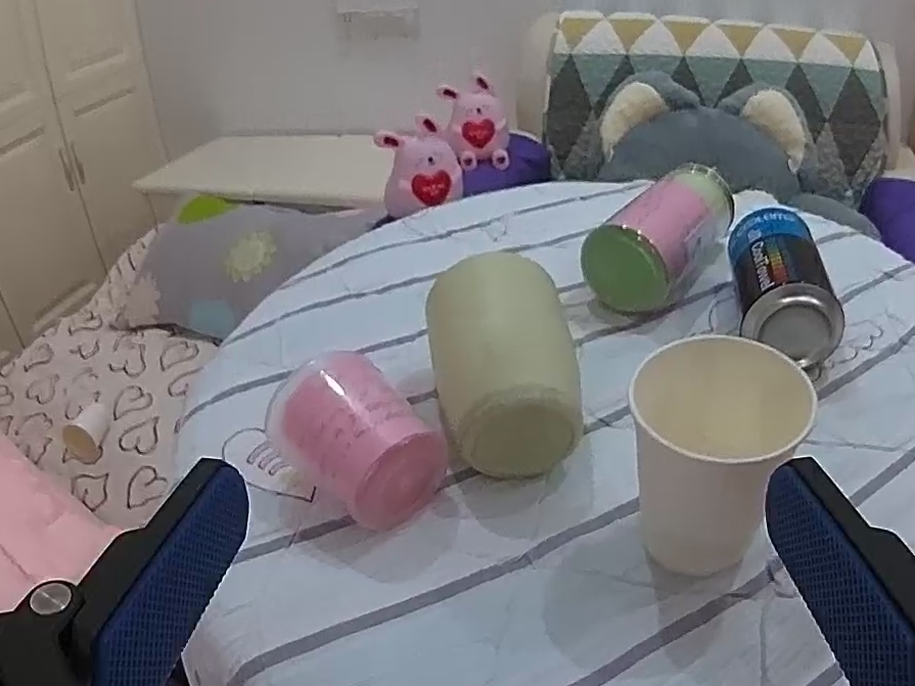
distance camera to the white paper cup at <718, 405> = 26 centimeters
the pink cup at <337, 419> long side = 9 centimeters
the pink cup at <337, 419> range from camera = 27 centimeters
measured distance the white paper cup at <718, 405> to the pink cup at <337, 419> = 17 centimeters
